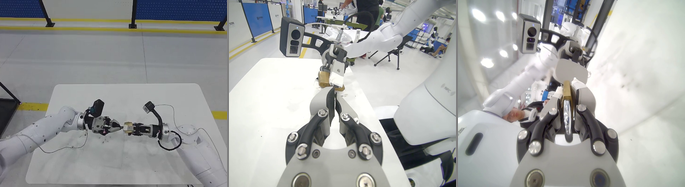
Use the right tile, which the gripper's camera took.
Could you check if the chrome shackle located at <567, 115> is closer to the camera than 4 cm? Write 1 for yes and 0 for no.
0

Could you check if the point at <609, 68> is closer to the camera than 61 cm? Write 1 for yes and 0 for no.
1

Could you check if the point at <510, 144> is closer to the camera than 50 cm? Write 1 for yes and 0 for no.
1

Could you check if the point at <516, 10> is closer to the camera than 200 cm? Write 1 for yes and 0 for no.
0

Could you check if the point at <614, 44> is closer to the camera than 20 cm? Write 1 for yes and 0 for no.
0

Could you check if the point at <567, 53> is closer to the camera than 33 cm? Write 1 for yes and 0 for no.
1

